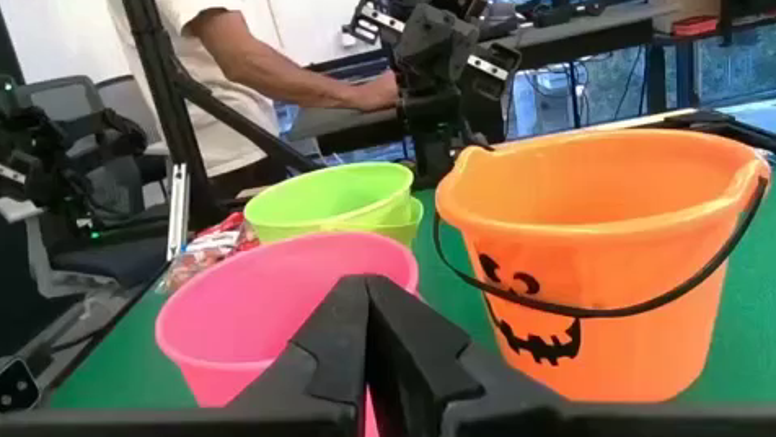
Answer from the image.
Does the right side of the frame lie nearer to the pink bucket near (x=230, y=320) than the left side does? no
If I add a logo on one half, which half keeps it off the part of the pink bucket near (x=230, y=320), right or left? right
